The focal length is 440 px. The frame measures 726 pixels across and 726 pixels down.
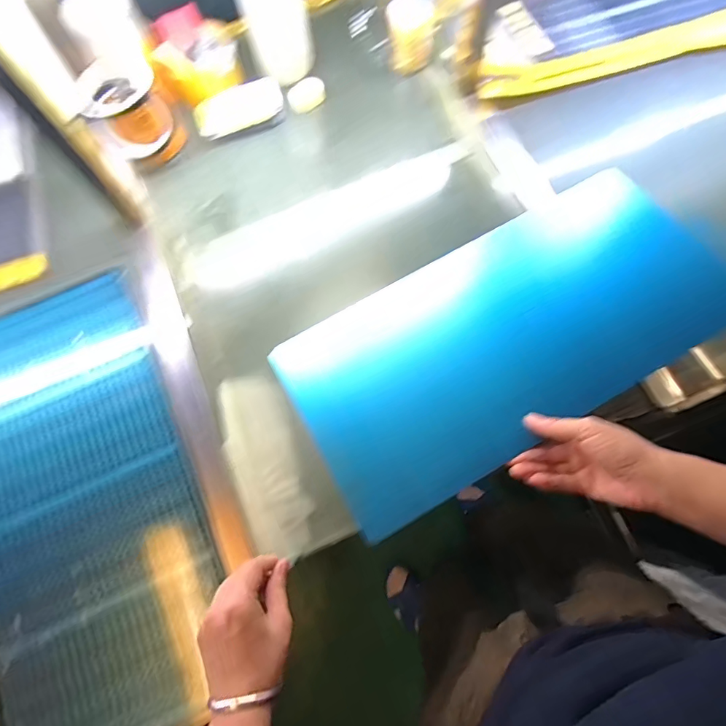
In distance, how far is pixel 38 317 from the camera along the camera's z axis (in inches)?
22.02

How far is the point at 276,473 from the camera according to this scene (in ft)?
1.65

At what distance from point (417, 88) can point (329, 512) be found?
66.0 centimetres

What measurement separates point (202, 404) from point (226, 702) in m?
0.29

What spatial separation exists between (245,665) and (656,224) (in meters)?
0.68

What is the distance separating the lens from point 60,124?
450mm

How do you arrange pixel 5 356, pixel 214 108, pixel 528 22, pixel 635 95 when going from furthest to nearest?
1. pixel 635 95
2. pixel 528 22
3. pixel 214 108
4. pixel 5 356

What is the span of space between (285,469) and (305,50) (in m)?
0.58

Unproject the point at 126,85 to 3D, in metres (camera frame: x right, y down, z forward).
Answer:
(-0.289, -0.339, 0.539)

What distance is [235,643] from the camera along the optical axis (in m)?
0.35

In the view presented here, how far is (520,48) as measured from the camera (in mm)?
687

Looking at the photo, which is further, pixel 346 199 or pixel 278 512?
pixel 346 199

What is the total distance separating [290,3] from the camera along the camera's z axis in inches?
22.78

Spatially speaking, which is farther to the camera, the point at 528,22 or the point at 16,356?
the point at 528,22

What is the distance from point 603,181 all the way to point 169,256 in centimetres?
60.2

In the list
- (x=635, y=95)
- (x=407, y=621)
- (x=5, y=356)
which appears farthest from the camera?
(x=407, y=621)

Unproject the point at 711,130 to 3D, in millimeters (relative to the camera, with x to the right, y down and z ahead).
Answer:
(531, -353, 672)

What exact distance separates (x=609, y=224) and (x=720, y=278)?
0.15 meters

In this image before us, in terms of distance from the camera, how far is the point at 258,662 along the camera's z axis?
0.35m

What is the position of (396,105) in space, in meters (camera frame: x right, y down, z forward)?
(0.055, -0.425, 0.728)

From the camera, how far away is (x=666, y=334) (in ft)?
2.06

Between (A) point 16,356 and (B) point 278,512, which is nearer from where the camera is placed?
(B) point 278,512

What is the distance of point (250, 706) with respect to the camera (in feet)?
1.12
